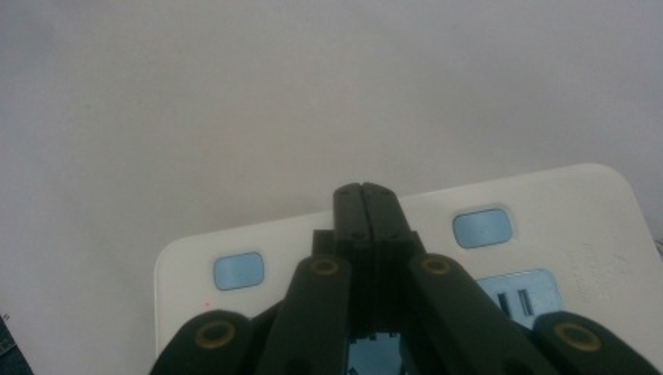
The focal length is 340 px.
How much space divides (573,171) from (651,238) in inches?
1.16

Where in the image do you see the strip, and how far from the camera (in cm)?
(563,203), 11.1 cm

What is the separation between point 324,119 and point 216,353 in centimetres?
12.4

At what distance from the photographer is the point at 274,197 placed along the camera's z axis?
0.154 m

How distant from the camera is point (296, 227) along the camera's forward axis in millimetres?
120

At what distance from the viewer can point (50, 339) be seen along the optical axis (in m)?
0.149

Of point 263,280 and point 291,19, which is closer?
point 263,280

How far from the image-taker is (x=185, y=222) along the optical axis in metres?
0.156

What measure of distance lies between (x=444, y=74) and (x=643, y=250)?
0.331 ft

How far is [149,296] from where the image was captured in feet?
0.489

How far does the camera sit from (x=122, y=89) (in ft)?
0.582

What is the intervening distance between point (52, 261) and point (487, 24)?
0.235 m

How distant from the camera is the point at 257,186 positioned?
0.156 m

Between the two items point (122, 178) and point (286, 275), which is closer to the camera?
point (286, 275)

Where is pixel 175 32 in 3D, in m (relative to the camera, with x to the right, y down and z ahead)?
(-0.084, -0.084, 0.183)

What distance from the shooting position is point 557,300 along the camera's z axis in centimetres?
10.4

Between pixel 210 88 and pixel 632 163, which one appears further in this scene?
pixel 210 88

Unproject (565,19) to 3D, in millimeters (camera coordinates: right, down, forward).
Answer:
(111, -79, 159)
